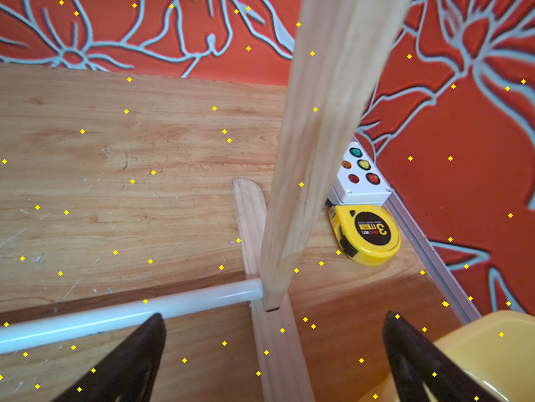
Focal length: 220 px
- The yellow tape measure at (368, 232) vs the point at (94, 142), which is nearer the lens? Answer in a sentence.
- Comparing the yellow tape measure at (368, 232) with the point at (94, 142), the nearer to the camera is the yellow tape measure at (368, 232).
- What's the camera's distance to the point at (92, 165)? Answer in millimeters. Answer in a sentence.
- The distance from the camera to the point at (92, 165) is 235 millimetres.
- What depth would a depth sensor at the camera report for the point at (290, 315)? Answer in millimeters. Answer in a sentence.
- The camera is separated from the point at (290, 315) by 165 millimetres.
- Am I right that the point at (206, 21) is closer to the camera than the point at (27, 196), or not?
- no
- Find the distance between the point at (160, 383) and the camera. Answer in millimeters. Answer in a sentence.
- Seen from the camera, the point at (160, 383) lies at a depth of 142 millimetres.
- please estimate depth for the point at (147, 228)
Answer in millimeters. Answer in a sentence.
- The image puts the point at (147, 228) at a depth of 202 millimetres.
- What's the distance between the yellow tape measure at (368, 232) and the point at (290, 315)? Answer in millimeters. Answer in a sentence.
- The distance separating the yellow tape measure at (368, 232) and the point at (290, 315) is roughly 99 millimetres.
